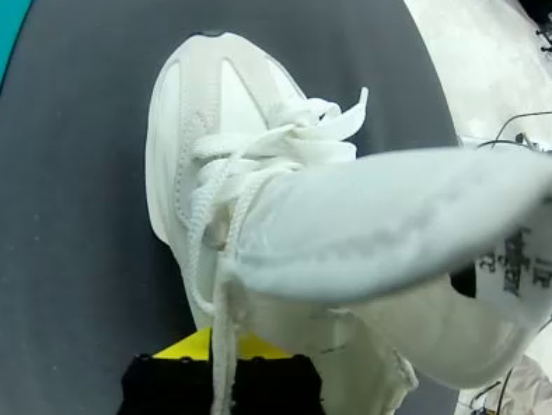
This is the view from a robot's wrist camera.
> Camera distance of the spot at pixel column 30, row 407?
It's roughly 127 millimeters from the lens.
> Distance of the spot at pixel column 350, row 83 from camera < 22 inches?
yes
